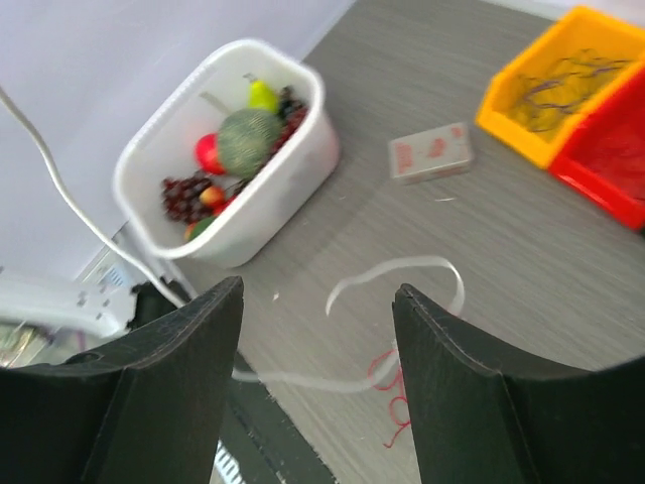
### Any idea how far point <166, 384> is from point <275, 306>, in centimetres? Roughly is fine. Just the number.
54

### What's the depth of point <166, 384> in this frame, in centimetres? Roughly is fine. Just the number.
8

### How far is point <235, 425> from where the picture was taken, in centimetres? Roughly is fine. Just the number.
57

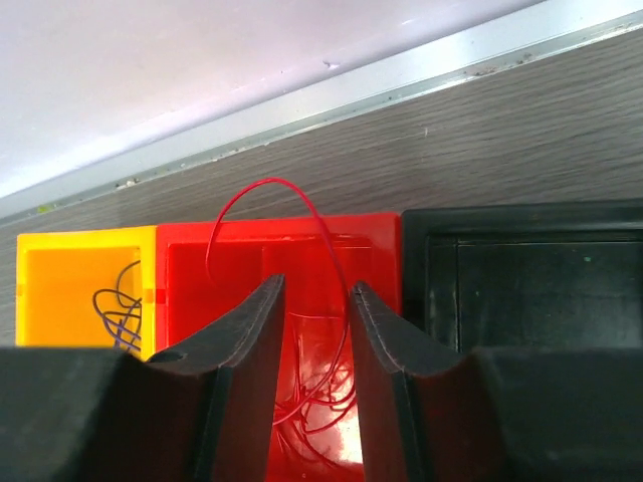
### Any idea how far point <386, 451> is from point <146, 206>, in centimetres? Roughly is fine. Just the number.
29

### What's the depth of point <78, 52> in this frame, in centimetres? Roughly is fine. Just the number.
21

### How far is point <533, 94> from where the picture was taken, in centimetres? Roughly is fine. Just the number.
20

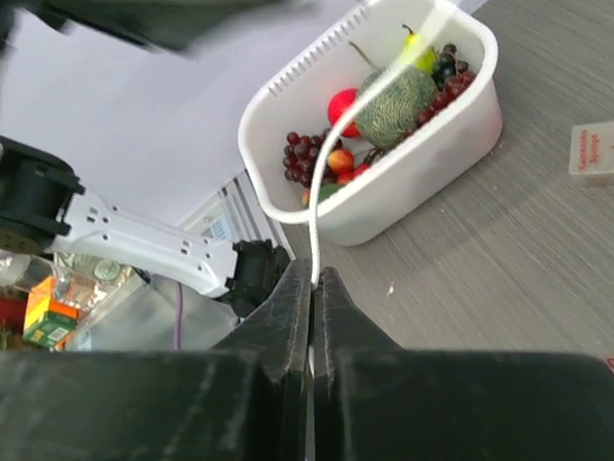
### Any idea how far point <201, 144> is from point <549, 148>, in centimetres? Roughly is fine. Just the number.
55

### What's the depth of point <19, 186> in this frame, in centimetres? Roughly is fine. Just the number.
43

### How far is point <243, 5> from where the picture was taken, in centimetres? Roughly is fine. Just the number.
12

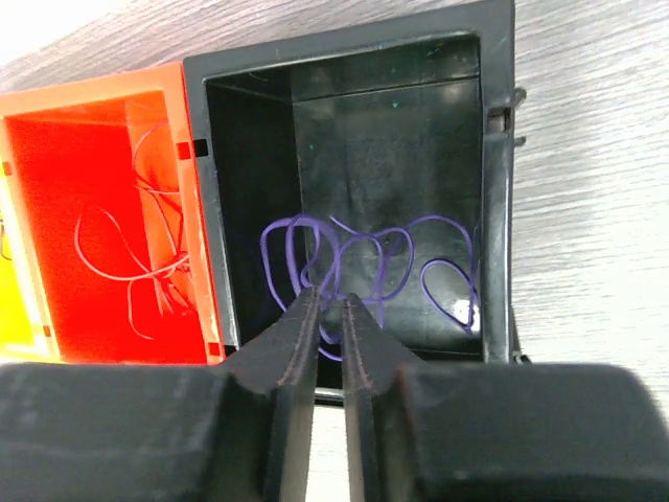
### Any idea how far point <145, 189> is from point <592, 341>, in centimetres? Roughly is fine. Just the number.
28

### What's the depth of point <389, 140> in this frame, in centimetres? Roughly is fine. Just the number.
22

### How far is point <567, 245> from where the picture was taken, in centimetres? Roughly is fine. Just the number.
20

